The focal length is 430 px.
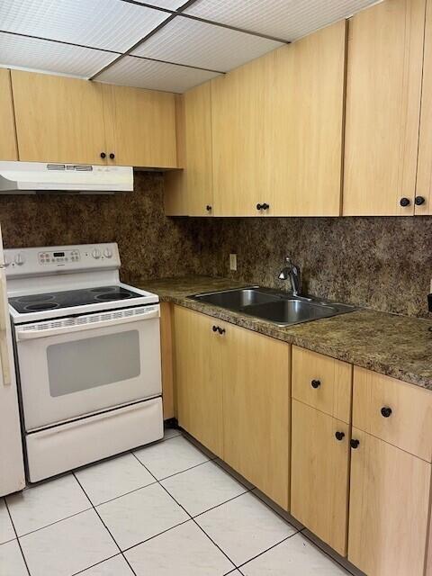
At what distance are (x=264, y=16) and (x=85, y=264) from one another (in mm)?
1697

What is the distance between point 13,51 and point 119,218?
1.14 metres

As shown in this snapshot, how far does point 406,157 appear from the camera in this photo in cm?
150

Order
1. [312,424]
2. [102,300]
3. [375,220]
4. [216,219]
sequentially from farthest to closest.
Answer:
[216,219] > [102,300] > [375,220] > [312,424]

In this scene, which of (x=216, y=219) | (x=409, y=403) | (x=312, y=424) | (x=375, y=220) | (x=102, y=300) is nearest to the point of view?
(x=409, y=403)

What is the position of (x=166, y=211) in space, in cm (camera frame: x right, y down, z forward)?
(-36, -55, 304)

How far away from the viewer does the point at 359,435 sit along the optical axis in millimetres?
1435

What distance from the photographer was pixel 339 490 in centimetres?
153

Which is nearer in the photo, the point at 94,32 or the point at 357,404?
the point at 357,404

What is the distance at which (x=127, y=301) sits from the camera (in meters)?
2.28

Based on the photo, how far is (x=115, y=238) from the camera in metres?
2.89

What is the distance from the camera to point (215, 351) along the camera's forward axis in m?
2.14

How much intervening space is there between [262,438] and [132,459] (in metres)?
0.87

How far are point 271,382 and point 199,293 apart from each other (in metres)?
0.84

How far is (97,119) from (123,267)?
965 millimetres

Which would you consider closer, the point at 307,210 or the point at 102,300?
the point at 307,210

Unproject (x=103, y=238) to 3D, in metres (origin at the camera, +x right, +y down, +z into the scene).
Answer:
(-0.74, -0.33, 2.84)

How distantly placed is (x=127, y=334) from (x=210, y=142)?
1.19 metres

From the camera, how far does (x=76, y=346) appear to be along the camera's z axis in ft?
7.11

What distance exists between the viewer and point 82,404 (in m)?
2.22

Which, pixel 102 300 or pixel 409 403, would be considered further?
pixel 102 300

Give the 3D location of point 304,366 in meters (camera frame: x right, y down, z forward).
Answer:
(0.33, 0.30, 1.61)

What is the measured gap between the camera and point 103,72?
2.29 metres
